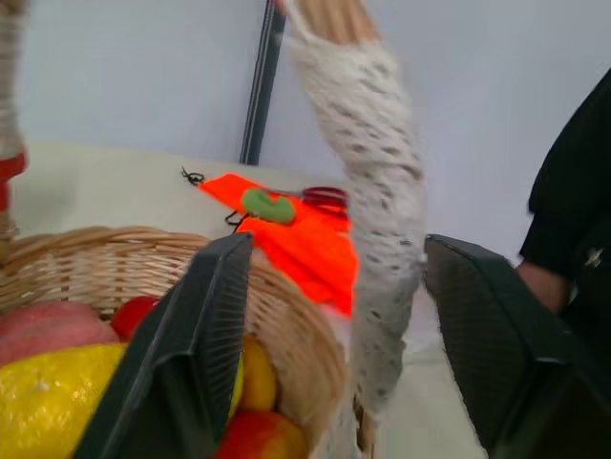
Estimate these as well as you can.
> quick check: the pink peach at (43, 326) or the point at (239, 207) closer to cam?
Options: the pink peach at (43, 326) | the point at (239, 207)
the pink peach at (43, 326)
